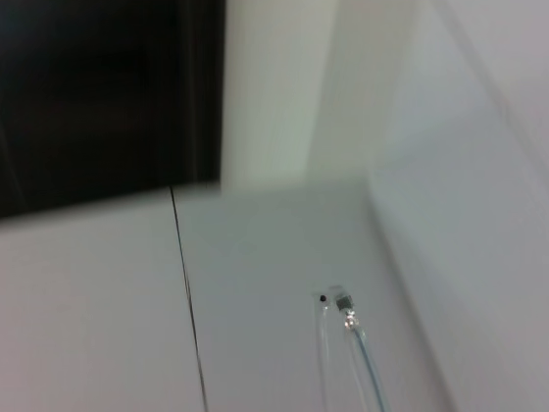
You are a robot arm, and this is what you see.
what is distance of the spot at pixel (46, 128) to the camera Answer: Looks like 227cm.
How far off is the spot at pixel (531, 254) from whoever took this picture? Answer: That's 64cm.
How far is the spot at pixel (21, 128) away from the spot at pixel (265, 348)? Answer: Straight line: 172cm.
how far apart the spot at pixel (485, 201) and the spot at pixel (46, 128) Answer: Approximately 194cm.
Who's closer to the camera, the spot at pixel (115, 158) or the spot at pixel (265, 348)? Answer: The spot at pixel (265, 348) is closest.
Work out how far the spot at pixel (283, 46) is from the spot at pixel (531, 254). Answer: Around 91cm.
